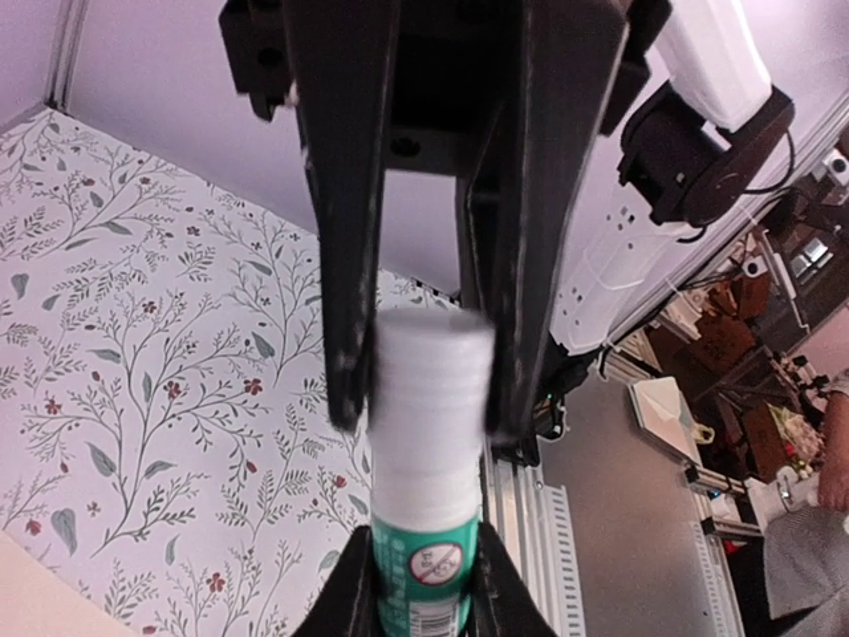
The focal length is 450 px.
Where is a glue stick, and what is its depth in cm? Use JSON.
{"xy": [431, 352], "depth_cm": 6.1}
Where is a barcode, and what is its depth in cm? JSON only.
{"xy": [431, 620], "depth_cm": 7.5}
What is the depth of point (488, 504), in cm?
44.5
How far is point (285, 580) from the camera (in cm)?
28.9
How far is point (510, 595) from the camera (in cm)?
6.4
